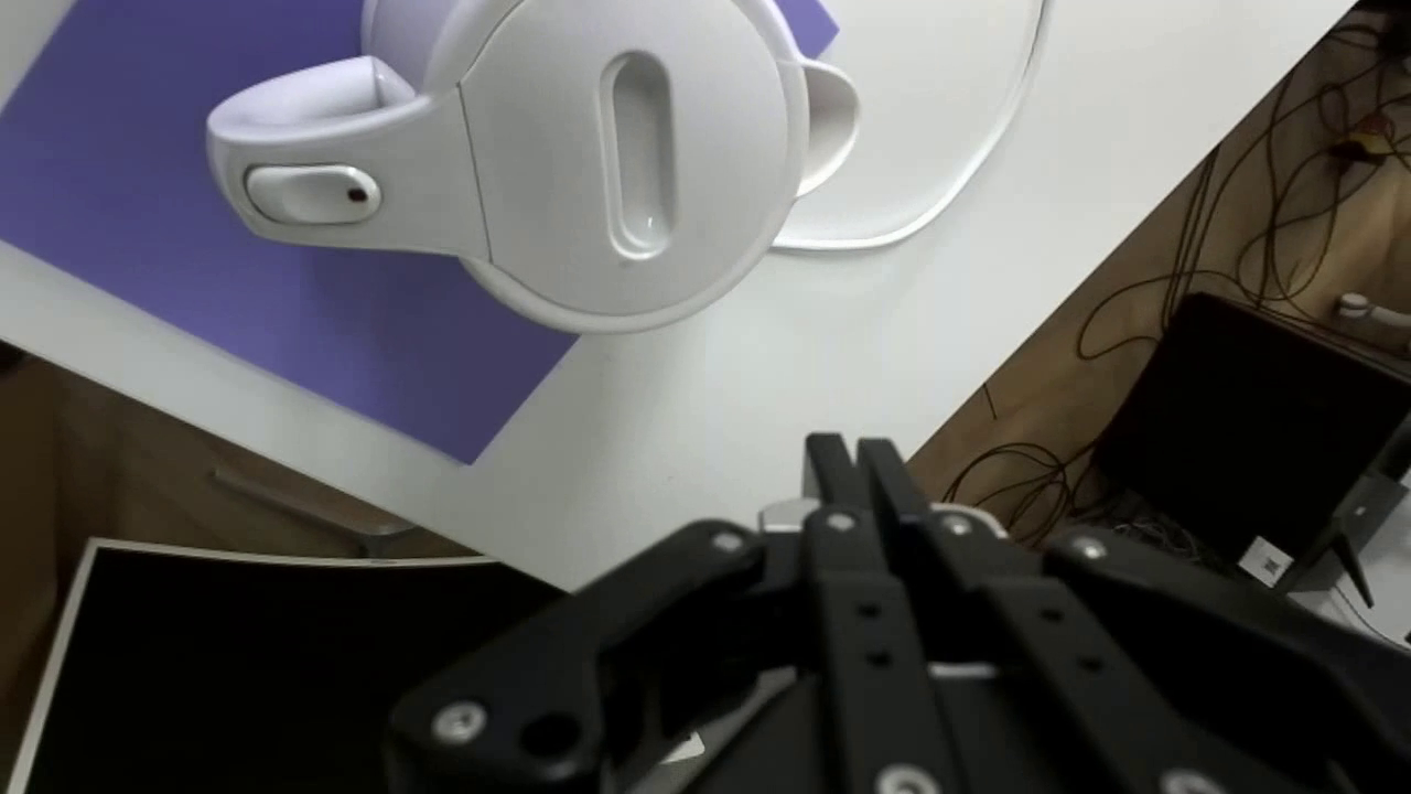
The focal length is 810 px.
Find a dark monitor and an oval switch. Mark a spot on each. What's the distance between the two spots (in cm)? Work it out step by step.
Dark monitor: at (255, 674), depth ≈ 103.0 cm
Oval switch: at (314, 195), depth ≈ 22.5 cm
Difference across the image ≈ 61.9 cm
Depth difference = 103.0 - 22.5 = 80.5 cm
Distance = √(difference across the image² + depth difference²) = √(61.9² + 80.5²) = 101.5 cm
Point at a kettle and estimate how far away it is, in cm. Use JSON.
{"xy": [706, 165], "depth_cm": 24.9}
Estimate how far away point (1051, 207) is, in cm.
56.1
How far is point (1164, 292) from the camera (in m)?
1.825
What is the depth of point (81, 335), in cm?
37.1
